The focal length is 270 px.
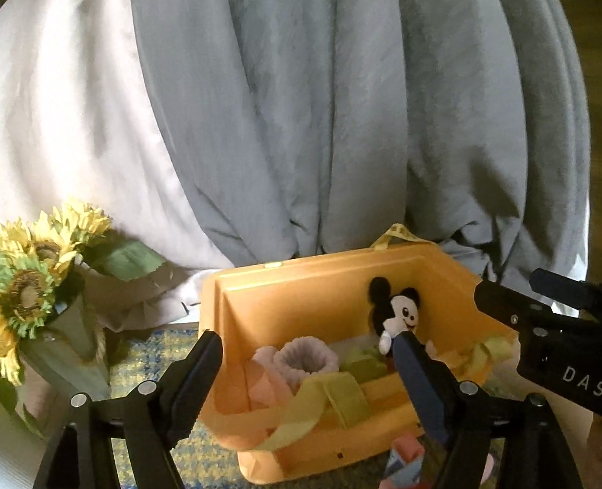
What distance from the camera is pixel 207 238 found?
1.408 ft

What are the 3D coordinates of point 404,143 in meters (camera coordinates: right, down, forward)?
(0.134, -0.135, 0.313)

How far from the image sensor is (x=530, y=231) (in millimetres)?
313

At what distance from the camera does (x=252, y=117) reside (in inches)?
10.89

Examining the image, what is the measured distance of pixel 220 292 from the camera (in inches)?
10.79

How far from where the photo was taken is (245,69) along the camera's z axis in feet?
0.867

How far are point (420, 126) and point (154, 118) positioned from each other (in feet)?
1.302

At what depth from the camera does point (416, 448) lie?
0.185 m

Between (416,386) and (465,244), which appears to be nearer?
(416,386)

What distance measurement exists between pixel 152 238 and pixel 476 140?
0.481 m

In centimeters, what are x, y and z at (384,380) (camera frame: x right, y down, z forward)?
(5.4, 8.8, 15.1)

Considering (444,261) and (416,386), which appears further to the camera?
(444,261)

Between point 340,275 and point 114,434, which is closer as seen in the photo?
point 114,434

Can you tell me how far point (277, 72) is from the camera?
0.261m

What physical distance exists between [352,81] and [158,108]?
0.827 ft

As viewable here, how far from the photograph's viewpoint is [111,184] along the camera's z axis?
0.942 ft

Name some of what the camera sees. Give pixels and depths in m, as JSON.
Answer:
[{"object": "plush mouse", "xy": [393, 312], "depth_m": 0.297}]

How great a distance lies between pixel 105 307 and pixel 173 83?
0.386 m
